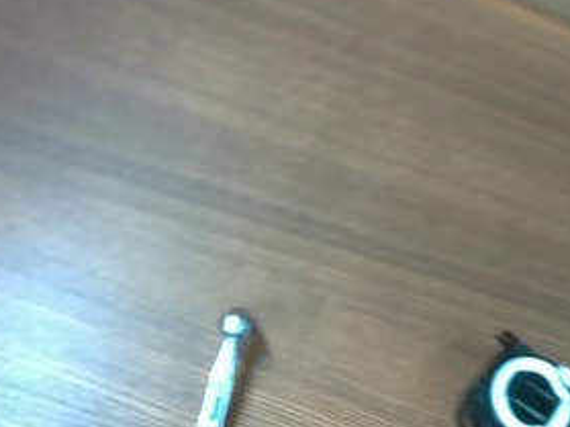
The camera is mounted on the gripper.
What's the camera depth reading for point <366, 303>? Roughly is fine. Don't use digits. -> Three hundred eighty-five millimetres
Is the camera more than 200 millimetres away from point <491, 248>? (Y/N) -> Y
I want to know how far point <45, 164> is from the camera. Roughly is fine. Don't use digits. -> Four hundred fourteen millimetres
Which of point <180, 411> or point <342, 68> is the shorter distance from the camera? -> Point <180, 411>
How far is point <182, 137> from where the picture was taken? Roughly is fine. Don't use digits. -> Four hundred twenty-six millimetres
Along the viewing direction, how far away is point <438, 131>? Roughly is fine. Don't use digits. -> Four hundred forty-one millimetres
Give an estimate of the distance between point <182, 137> and point <180, 411>. Roughly is fine. Don't use digits. -> One hundred sixty-four millimetres
